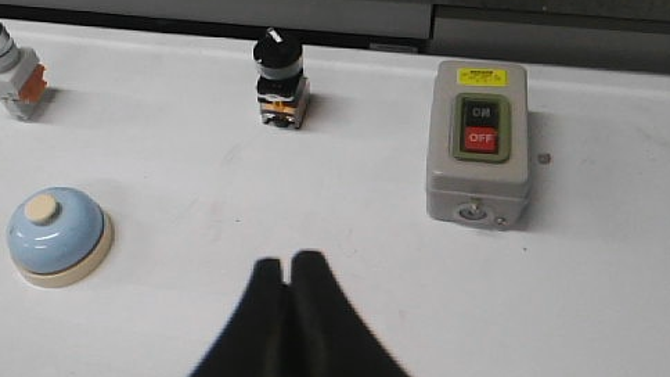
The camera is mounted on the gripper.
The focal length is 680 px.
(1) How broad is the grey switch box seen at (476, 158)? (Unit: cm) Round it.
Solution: The width across the grey switch box seen at (476, 158) works out to 6cm.
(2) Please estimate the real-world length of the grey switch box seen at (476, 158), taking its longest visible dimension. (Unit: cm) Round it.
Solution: Physically, the grey switch box seen at (476, 158) is about 11cm in length.
